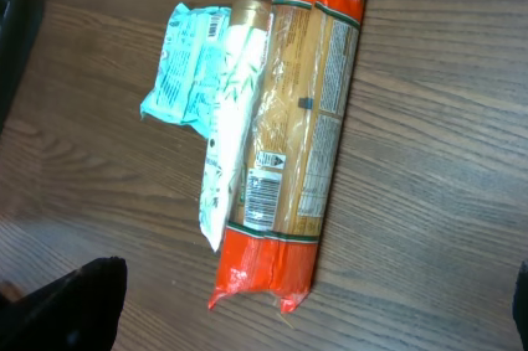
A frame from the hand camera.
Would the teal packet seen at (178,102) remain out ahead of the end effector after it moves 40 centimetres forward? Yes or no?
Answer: No
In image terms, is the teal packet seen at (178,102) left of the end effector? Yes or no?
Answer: Yes
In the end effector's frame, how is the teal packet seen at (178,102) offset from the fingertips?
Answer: Left by 13.2 centimetres, then down by 5.9 centimetres, then forward by 28.4 centimetres
